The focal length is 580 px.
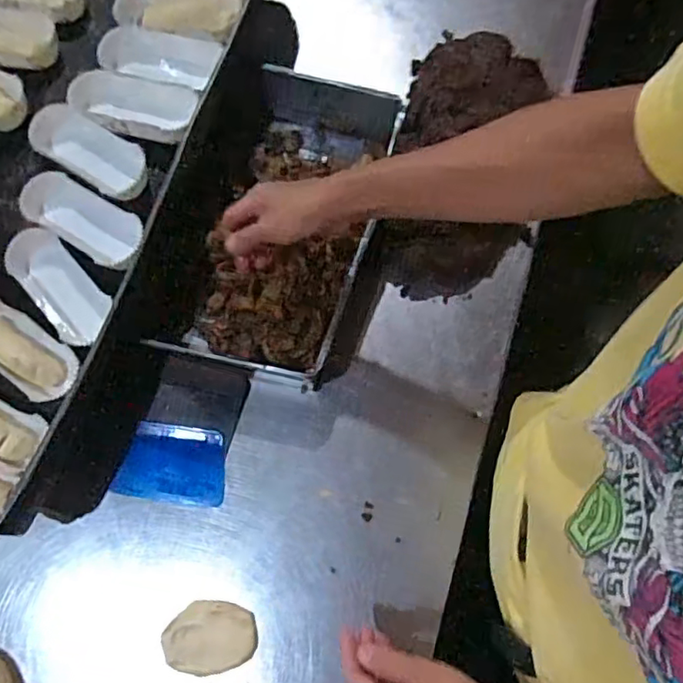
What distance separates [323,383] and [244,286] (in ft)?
0.471

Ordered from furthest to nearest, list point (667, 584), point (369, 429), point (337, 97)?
point (337, 97) > point (369, 429) > point (667, 584)

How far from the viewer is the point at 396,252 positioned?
70.1cm

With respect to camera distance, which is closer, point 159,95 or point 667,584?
point 667,584

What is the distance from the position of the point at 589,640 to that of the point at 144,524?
0.455 meters

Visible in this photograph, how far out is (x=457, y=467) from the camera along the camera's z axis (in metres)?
0.645

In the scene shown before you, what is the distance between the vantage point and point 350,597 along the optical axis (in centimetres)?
59.0

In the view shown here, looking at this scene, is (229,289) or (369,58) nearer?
(229,289)

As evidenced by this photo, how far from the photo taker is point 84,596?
58.0 centimetres

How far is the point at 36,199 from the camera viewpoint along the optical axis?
0.647 m

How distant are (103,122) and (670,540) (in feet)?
2.165

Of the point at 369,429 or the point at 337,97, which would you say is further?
the point at 337,97

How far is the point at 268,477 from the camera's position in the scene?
63.2 cm

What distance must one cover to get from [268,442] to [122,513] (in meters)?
0.181

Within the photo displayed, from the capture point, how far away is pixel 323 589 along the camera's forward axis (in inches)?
23.28

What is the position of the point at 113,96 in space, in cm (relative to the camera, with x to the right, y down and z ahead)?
(-26.6, -27.4, 69.4)

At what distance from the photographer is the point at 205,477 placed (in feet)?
2.084

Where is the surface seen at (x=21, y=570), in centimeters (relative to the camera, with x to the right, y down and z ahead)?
(-35.7, 25.5, 59.1)

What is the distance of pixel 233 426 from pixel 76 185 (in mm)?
315

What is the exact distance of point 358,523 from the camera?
0.618 meters

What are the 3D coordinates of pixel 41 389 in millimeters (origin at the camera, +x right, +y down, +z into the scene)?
(-320, 54, 593)

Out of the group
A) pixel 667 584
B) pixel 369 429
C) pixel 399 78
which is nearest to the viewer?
pixel 667 584

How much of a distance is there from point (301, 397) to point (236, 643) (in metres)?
0.277
